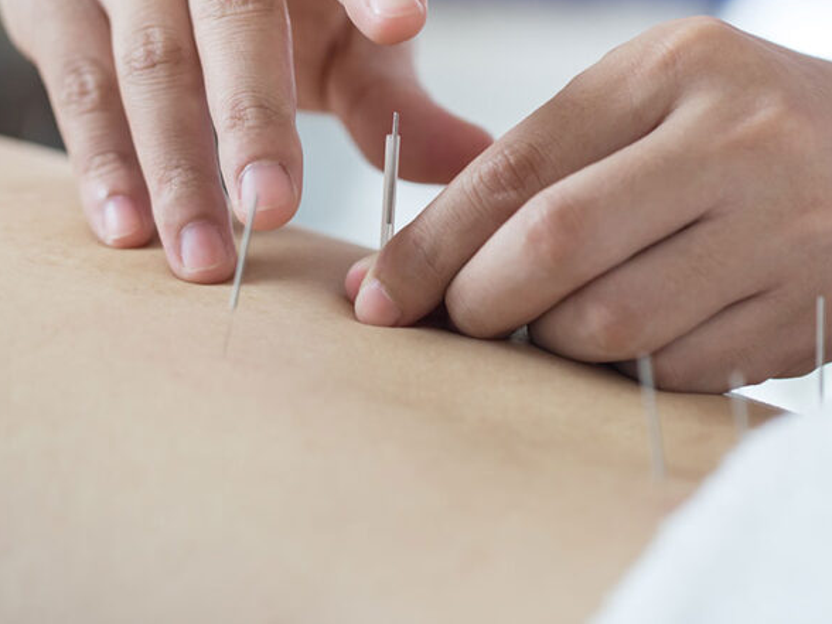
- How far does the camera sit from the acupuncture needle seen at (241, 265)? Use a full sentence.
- From the viewpoint of this photo, the acupuncture needle seen at (241, 265) is 39 centimeters away.
